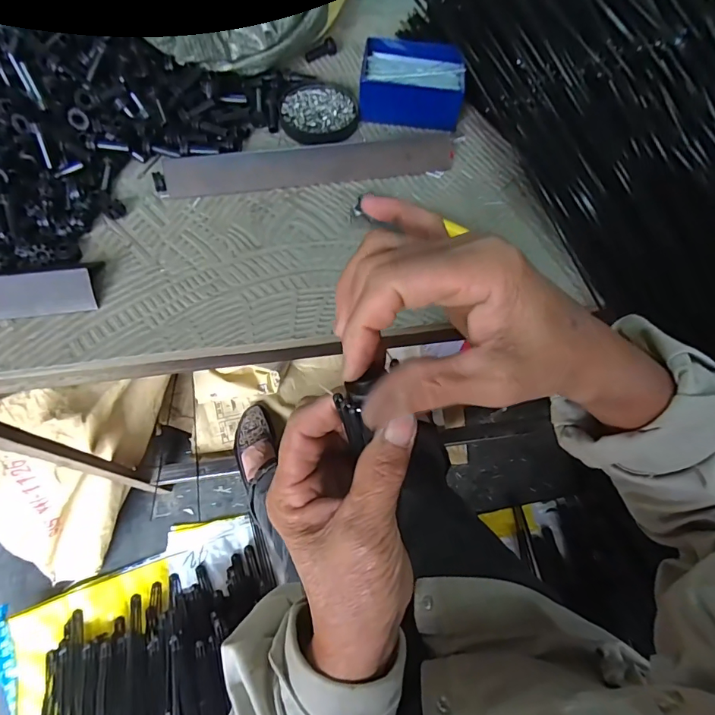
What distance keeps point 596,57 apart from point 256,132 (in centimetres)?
35.2

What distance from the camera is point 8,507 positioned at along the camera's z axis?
2.506ft

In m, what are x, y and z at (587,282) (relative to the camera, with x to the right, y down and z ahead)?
(0.210, -0.068, 0.393)

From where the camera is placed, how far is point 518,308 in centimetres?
15.7

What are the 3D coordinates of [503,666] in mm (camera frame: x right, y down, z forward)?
(132, 279, 388)

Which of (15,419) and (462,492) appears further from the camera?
(462,492)

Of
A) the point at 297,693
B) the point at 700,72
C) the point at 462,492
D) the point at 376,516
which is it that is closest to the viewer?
the point at 376,516

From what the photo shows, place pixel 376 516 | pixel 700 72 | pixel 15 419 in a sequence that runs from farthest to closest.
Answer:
pixel 15 419
pixel 700 72
pixel 376 516

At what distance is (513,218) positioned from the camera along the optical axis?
0.434m

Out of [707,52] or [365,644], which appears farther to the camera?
[707,52]

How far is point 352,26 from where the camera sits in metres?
0.570

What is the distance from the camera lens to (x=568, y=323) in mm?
167

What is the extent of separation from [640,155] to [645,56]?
0.327ft

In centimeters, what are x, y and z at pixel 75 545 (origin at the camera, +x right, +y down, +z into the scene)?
(-61.6, 41.0, 93.7)

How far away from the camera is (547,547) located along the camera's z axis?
103.3 cm

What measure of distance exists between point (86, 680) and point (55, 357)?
890 mm

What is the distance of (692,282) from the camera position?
0.363 metres

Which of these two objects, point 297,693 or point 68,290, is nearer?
point 297,693

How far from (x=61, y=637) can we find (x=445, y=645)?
3.092 feet

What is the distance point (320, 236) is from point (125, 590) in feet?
3.203

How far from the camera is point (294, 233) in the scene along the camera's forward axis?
0.410 meters

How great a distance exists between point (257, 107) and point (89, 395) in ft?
1.722

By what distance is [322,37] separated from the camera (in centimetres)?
52.0
